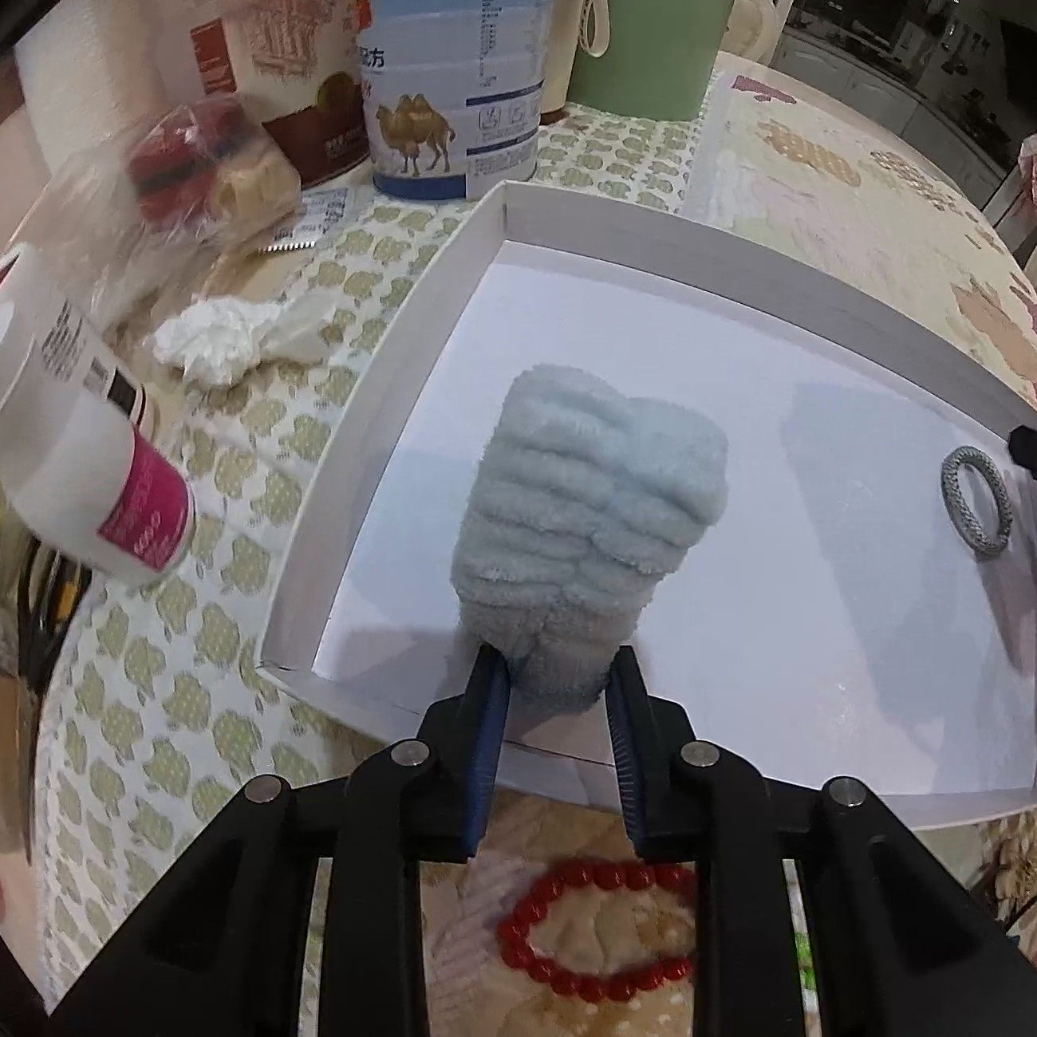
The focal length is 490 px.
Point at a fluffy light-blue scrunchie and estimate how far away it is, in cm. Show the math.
Position in the image: (589, 527)
Opposite edges: (466, 507), (658, 584)
Size in the image = sqrt((658 - 466)**2 + (584 - 507)**2) = 207 px
Physical size ~ 4.1 cm
Depth = focal length * physical size / size in the image = 490 * 4.1 / 207 = 9.7 cm
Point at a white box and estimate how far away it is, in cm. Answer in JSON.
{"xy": [370, 447], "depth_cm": 14.1}
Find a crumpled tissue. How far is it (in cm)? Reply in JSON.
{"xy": [214, 340], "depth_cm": 13.8}
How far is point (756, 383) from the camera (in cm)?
18.1
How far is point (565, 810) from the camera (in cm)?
12.6
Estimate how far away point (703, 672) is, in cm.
14.1
